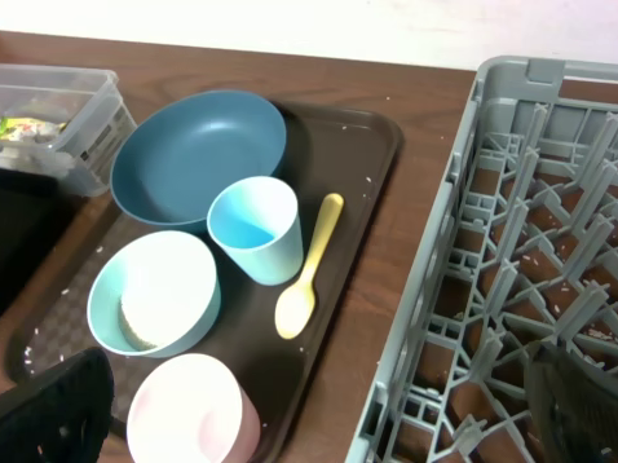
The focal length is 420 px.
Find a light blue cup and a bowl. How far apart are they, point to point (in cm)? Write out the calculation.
Light blue cup: pixel (252, 212), depth ≈ 38.7 cm
Bowl: pixel (208, 141), depth ≈ 52.9 cm
Difference across the image ≈ 12.1 cm
Depth difference = 52.9 − 38.7 = 14.2 cm
Straight-line distance = √(difference across the image² + depth difference²) = √(12.1² + 14.2²) = 18.7 cm
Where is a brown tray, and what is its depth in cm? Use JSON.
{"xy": [344, 141], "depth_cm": 49.7}
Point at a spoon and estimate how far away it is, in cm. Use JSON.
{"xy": [295, 303], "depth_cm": 38.0}
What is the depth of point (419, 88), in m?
0.528
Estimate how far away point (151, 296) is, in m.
0.404
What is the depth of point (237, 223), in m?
0.381
